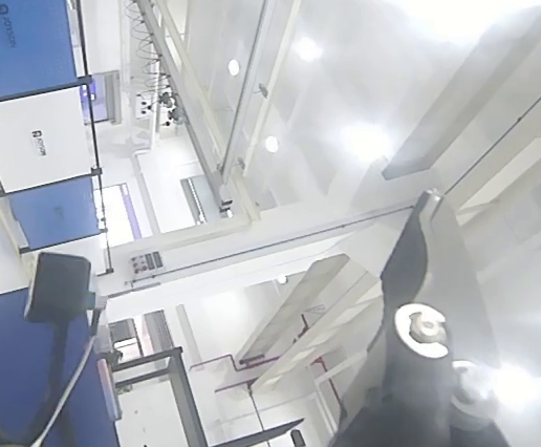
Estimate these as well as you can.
which of the surface at (112,38) and the surface at (520,147) does the camera see from farther away
surface at (112,38)

Check the photo: how much farther is the surface at (282,365) than the surface at (494,32)? Use m. Leave out the unit.
3.31

What distance separates the surface at (309,146) from the camera? Use m. Leave out the unit.
6.66

